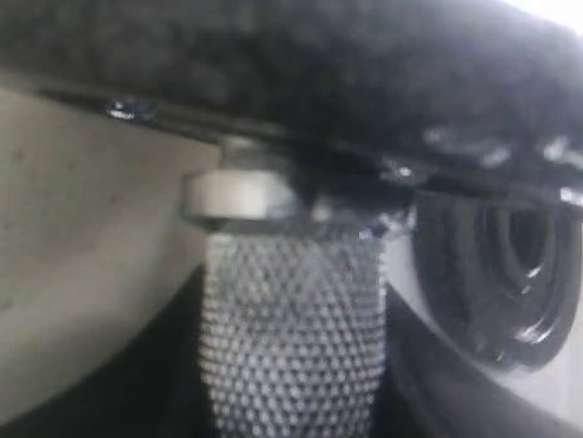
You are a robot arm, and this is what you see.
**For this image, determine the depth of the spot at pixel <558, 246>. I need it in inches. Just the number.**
8.9

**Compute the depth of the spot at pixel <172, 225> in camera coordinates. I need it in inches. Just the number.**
5.3

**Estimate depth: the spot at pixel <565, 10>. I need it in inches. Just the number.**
11.1

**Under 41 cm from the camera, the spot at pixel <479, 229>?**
yes

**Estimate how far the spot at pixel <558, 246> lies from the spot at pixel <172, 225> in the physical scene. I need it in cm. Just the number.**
15.3

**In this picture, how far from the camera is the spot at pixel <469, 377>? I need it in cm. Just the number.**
7.9

